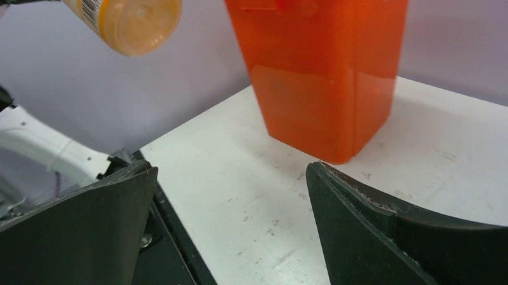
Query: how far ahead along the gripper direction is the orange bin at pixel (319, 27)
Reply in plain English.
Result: The orange bin at pixel (319, 27) lies ahead of the gripper tips, along the gripper axis, by 29.1 centimeters.
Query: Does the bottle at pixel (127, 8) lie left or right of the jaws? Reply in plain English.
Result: With the gripper as reference, the bottle at pixel (127, 8) sits to the left.
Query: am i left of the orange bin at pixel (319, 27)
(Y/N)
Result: Y.
